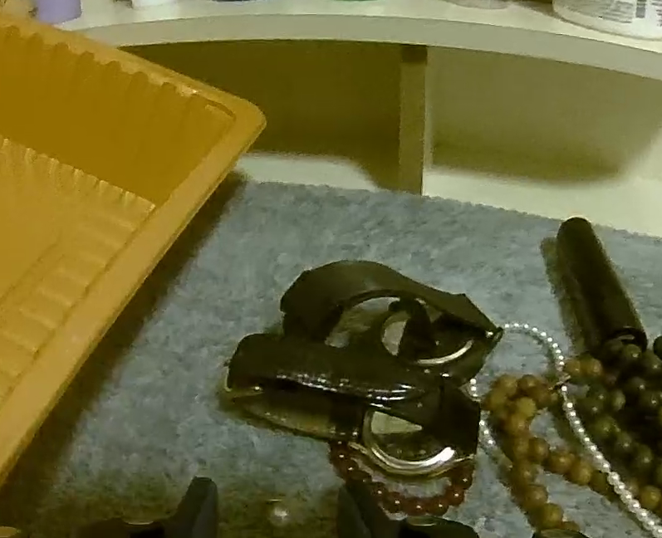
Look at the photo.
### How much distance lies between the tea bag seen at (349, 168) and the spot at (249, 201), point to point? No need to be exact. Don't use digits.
Not in the image

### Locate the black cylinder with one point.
(601, 278)

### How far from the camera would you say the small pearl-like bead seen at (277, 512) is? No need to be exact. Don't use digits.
Seventeen centimetres

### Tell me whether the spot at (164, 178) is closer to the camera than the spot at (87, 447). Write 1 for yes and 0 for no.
0

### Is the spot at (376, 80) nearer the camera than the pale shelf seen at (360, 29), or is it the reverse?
The pale shelf seen at (360, 29)

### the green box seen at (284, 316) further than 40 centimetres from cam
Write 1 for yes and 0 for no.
Can't see any green box

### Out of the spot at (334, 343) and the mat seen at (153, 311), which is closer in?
The spot at (334, 343)

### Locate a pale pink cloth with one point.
Can't see any pale pink cloth

